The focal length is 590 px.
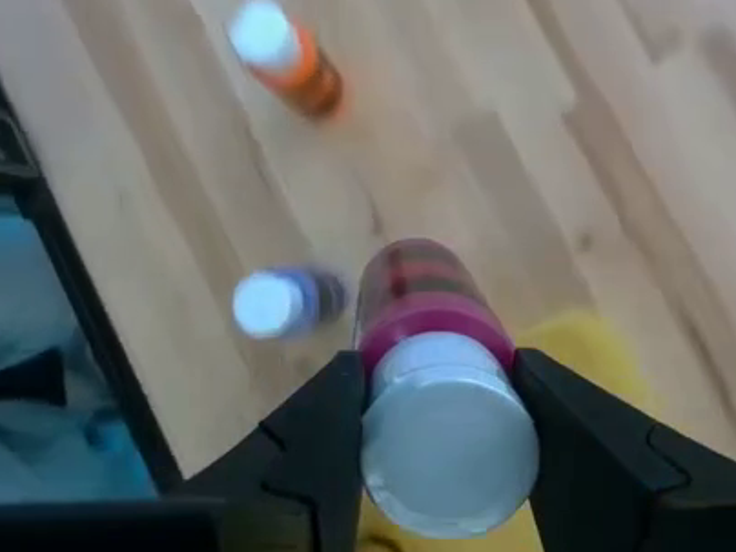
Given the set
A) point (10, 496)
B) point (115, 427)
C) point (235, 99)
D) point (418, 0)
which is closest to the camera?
point (418, 0)

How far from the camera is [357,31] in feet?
1.160

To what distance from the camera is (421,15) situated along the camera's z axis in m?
0.346

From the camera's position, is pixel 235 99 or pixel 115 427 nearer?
pixel 235 99

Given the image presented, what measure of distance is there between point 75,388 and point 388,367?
0.788 meters

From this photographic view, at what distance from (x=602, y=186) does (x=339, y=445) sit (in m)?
0.295

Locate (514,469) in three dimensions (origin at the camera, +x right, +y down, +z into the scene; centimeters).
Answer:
(2.2, 2.9, 8.9)

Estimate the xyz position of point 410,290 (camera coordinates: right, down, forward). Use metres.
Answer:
(0.009, 0.003, 0.124)

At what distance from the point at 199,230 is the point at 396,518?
31.3 centimetres

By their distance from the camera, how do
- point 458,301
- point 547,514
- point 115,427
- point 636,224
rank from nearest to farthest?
1. point 547,514
2. point 458,301
3. point 636,224
4. point 115,427

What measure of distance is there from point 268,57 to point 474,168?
0.135 m

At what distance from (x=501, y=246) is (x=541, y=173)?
1.85 inches

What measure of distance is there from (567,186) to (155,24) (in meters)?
0.274

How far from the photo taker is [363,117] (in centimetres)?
35.4

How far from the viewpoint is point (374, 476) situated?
90 millimetres

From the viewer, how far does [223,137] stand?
37.3cm

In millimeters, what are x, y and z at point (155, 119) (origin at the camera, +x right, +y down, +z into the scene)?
(-134, -99, 382)

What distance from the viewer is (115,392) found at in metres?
0.390

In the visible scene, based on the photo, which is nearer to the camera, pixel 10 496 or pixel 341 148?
pixel 341 148

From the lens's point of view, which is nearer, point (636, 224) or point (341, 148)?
point (636, 224)

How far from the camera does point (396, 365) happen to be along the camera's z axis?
98 mm

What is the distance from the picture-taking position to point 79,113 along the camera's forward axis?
393 millimetres

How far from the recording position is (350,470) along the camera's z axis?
8.1 centimetres
